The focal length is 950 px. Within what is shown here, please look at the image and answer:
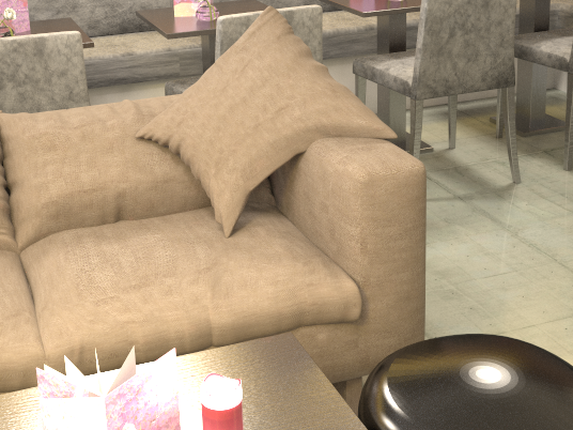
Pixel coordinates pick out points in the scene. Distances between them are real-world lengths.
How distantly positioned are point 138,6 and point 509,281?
7.11 feet

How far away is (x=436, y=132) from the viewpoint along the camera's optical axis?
14.0ft

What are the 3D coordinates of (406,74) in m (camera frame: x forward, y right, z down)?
(3.45, 0.44, -0.51)

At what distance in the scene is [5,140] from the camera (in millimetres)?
2337

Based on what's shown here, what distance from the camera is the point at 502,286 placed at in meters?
2.90

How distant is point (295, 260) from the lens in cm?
216

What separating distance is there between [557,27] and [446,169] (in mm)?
1267

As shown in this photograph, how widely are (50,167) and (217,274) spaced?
520mm

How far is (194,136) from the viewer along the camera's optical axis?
7.47 feet

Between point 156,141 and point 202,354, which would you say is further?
point 156,141

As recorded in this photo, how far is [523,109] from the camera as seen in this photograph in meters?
4.26

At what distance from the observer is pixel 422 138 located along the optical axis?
13.7ft

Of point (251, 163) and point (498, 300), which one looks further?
point (498, 300)

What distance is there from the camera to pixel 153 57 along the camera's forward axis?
12.8 ft

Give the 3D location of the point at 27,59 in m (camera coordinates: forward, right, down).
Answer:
(2.82, -0.79, -0.47)

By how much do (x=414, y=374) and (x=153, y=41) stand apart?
107 inches

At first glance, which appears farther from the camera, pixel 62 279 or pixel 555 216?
pixel 555 216

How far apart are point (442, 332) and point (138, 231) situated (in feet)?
2.94

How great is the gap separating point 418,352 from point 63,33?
64.0 inches

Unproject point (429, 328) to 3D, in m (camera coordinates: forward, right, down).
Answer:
(2.68, 0.39, 0.31)

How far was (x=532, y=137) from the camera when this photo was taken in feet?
13.6

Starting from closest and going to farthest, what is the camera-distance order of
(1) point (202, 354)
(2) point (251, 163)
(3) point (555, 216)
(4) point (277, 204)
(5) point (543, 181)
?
(1) point (202, 354) < (2) point (251, 163) < (4) point (277, 204) < (3) point (555, 216) < (5) point (543, 181)

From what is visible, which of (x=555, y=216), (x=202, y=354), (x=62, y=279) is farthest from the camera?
(x=555, y=216)
